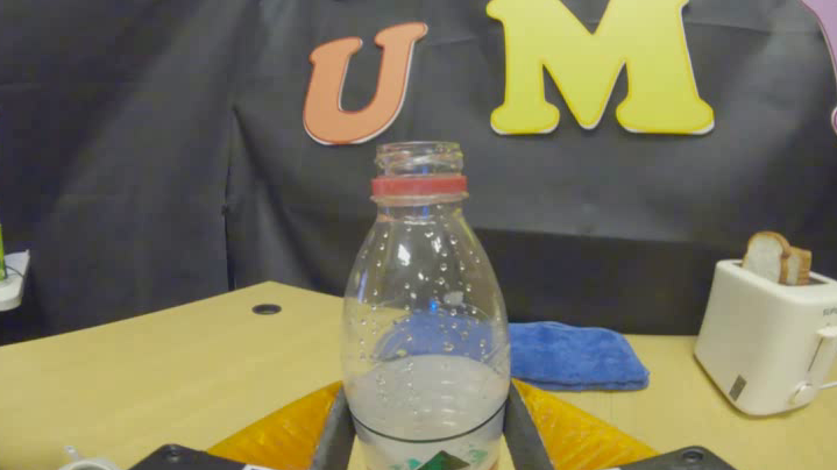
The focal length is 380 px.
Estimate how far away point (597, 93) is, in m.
0.522
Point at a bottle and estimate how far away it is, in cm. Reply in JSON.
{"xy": [424, 301], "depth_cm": 11.2}
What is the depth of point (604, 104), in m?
0.520
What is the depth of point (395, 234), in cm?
11.8
